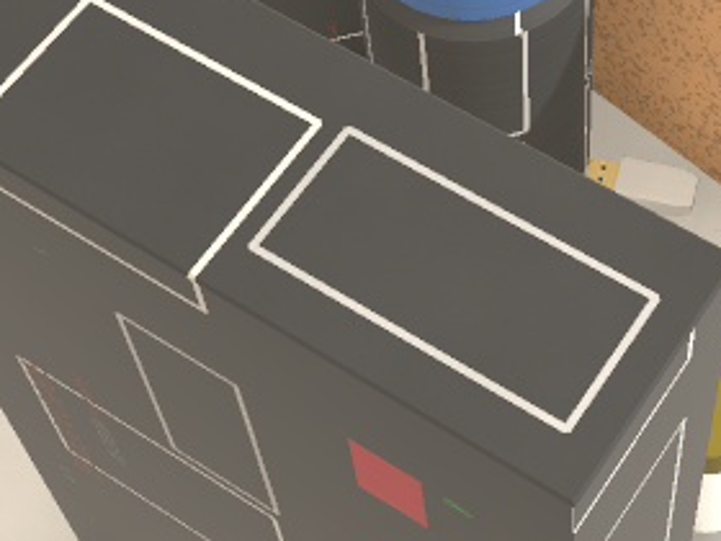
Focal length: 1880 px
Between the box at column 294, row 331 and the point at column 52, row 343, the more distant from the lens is the point at column 52, row 343.
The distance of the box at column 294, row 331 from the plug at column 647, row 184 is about 15 inches.
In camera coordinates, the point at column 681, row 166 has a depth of 28 inches.
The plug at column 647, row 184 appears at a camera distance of 28 inches.
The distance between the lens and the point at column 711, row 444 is 22 inches.
